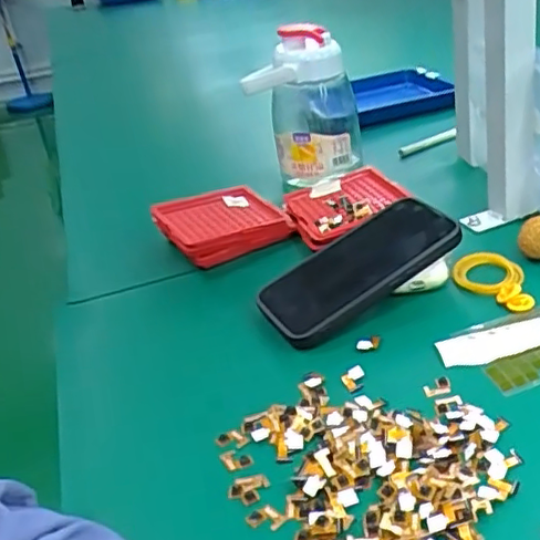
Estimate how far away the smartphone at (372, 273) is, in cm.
51.2
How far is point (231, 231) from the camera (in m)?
0.59
